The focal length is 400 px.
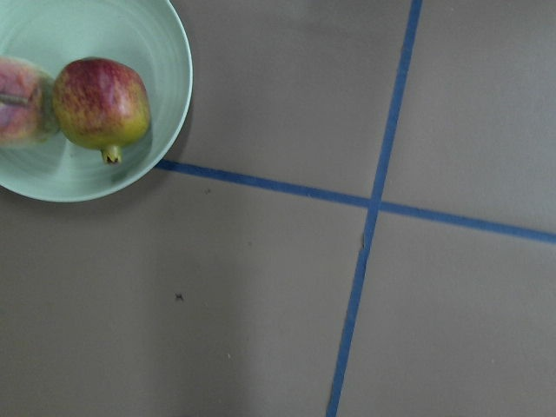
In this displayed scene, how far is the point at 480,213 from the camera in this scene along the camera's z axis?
0.389 metres

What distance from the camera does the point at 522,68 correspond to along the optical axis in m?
0.388

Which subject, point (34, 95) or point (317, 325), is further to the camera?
point (317, 325)

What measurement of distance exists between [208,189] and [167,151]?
5.4cm

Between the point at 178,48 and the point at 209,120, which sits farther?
the point at 209,120

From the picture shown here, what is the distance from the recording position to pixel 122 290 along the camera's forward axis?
0.387 meters

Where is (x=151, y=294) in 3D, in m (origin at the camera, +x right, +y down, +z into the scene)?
(-0.123, 0.084, 0.387)

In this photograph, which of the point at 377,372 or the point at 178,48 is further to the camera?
the point at 377,372

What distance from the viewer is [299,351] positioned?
1.278ft

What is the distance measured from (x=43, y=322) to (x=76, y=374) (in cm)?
6.0

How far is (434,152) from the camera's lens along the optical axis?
0.388 meters

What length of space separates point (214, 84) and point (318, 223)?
0.548ft

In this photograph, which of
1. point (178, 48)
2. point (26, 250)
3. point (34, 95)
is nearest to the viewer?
point (34, 95)

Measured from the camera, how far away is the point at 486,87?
1.273 ft

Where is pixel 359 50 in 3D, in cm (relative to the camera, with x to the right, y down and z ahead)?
(7.7, -15.0, 38.6)

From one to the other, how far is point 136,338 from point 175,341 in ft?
0.121

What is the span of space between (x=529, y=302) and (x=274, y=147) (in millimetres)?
291

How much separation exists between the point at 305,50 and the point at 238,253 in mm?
205

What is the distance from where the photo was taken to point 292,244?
0.388 meters

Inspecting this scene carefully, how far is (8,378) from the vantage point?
1.270 ft

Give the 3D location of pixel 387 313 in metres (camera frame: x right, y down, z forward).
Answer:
(0.105, 0.103, 0.390)

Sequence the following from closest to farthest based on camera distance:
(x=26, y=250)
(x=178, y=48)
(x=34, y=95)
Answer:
(x=34, y=95) → (x=178, y=48) → (x=26, y=250)

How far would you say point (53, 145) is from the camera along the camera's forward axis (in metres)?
0.374
